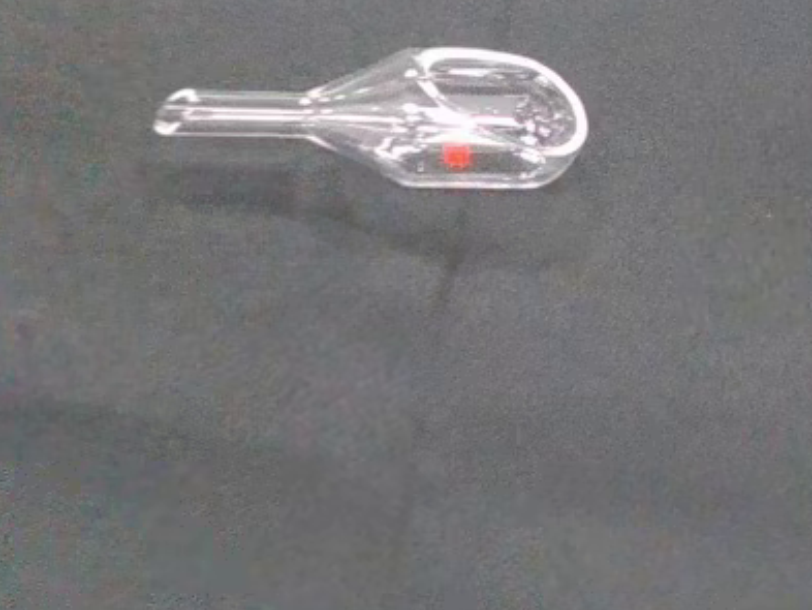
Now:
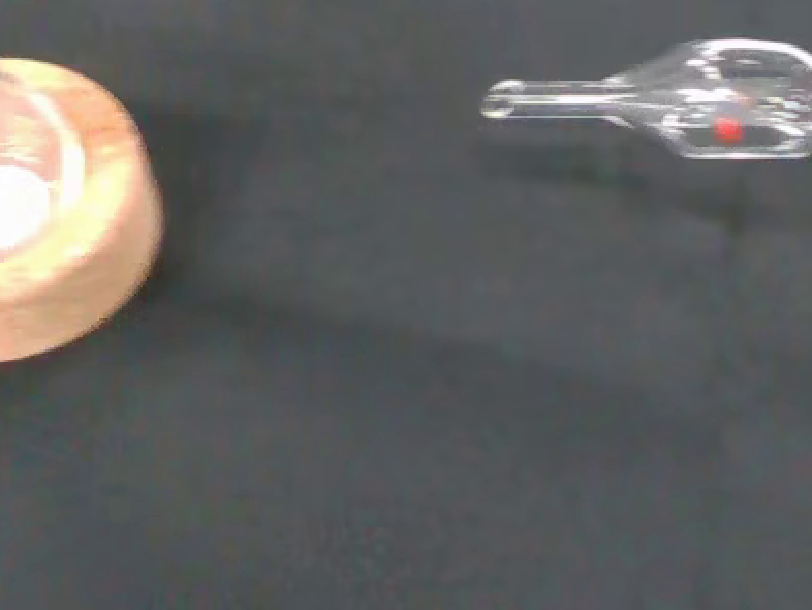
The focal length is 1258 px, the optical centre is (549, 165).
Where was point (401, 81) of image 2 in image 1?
[62, 89]
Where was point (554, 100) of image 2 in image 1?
[242, 114]
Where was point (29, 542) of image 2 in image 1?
out of view
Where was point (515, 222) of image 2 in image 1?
[183, 260]
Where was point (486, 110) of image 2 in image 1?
[158, 125]
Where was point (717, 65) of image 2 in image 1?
[441, 78]
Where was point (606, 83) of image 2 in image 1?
[306, 96]
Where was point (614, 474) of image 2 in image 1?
[269, 575]
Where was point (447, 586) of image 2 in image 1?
out of view
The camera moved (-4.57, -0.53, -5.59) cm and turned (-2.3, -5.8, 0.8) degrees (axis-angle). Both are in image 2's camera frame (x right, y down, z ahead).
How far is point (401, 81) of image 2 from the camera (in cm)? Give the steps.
Match in image 1: (62, 89)
Lens distortion: small
With the camera's turn undone = (62, 89) rotated by (2.3, 5.8, -0.8) degrees = (201, 47)
Shift in x = 201 − 401 = -200 px
Pixels from centre = 201 − 549 = -348 px
Depth = (focal length × move right − pixels from centre × move ahead) / shift = (1258 × (-4.57) − (-348) × (-5.59)) / (-200) = (-5749.06 − 1945.32) / (-200) = -7694.38 / (-200) = 38.5 cm
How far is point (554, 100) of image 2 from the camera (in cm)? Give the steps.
Match in image 1: (242, 114)
Lens distortion: small
With the camera's turn undone = (242, 114) rotated by (2.3, 5.8, -0.8) degrees = (373, 68)
Shift in x = 373 − 554 = -181 px
Pixels from centre = 373 − 549 = -176 px
Depth = (focal length × move right − pixels from centre × move ahead) / shift = (1258 × (-4.57) − (-176) × (-5.59)) / (-181) = (-5749.06 − 983.84) / (-181) = -6732.9 / (-181) = 37.2 cm
